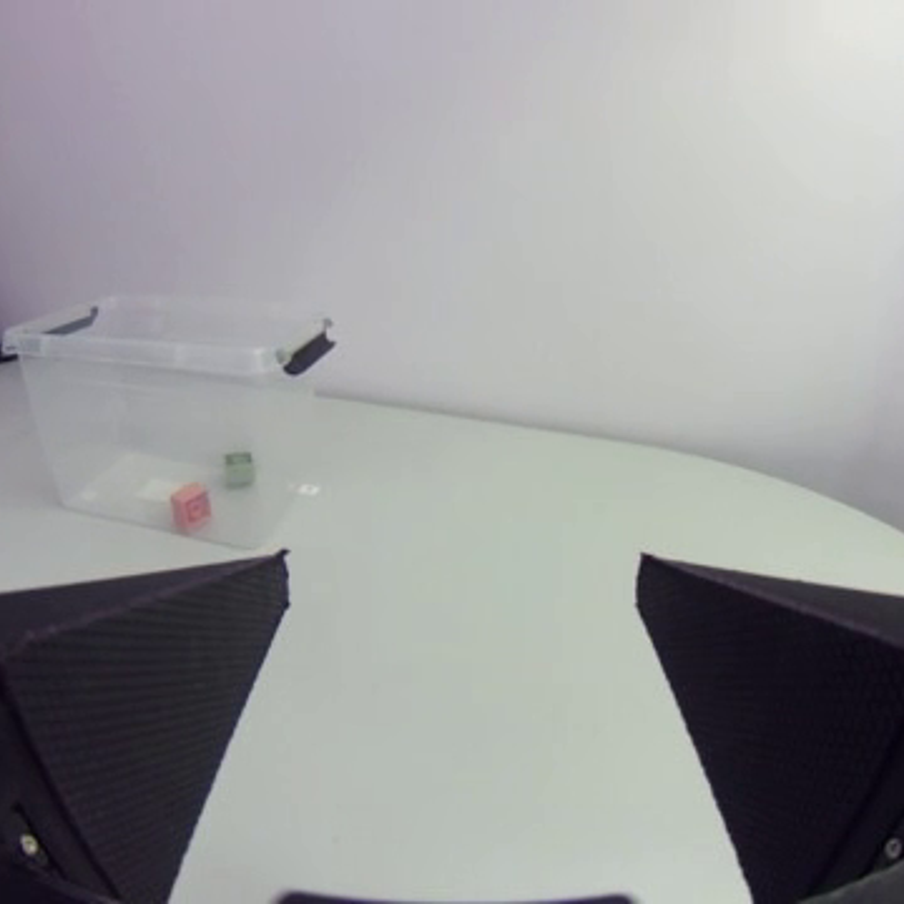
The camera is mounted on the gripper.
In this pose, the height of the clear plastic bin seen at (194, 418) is 0.18 metres.
